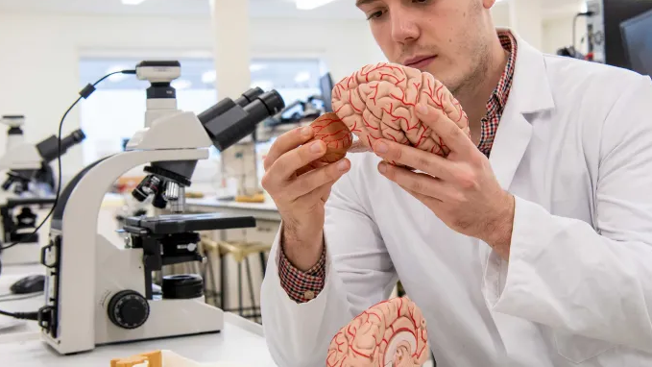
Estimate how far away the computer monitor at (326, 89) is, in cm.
578.1
